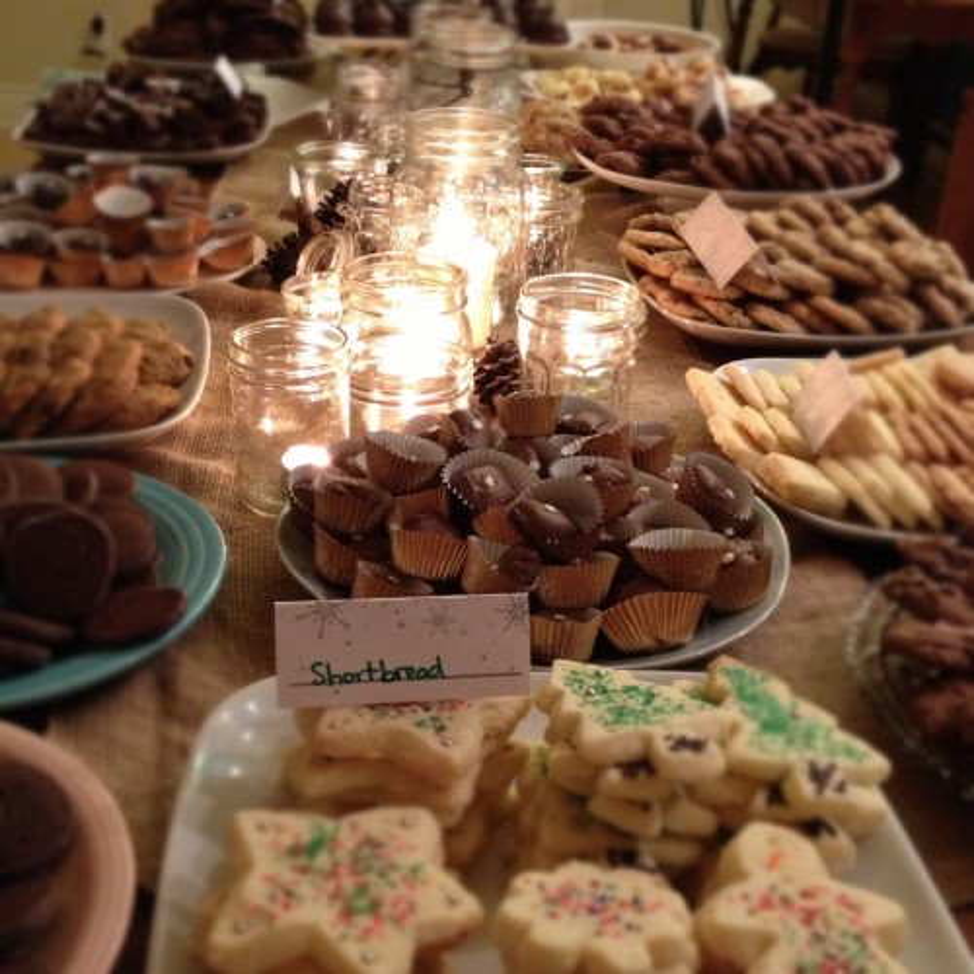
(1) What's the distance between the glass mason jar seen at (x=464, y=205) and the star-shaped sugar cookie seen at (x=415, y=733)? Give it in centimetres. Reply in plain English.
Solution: The estimated distance from the star-shaped sugar cookie seen at (x=415, y=733) to the glass mason jar seen at (x=464, y=205) is 54.2 centimetres.
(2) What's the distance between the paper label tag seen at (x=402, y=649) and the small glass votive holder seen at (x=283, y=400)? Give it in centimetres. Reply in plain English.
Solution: The estimated distance from the small glass votive holder seen at (x=283, y=400) to the paper label tag seen at (x=402, y=649) is 29.7 centimetres.
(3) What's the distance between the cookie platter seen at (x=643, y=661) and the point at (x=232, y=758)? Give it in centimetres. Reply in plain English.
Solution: The estimated distance from the point at (x=232, y=758) to the cookie platter seen at (x=643, y=661) is 19.4 centimetres.
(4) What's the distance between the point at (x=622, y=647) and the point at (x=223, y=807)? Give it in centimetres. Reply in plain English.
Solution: The estimated distance from the point at (x=223, y=807) to the point at (x=622, y=647) is 21.0 centimetres.
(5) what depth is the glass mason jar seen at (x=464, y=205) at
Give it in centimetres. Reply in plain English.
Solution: The camera is separated from the glass mason jar seen at (x=464, y=205) by 119.4 centimetres.
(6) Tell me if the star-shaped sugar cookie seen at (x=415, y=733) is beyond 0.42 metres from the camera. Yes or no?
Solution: Yes.
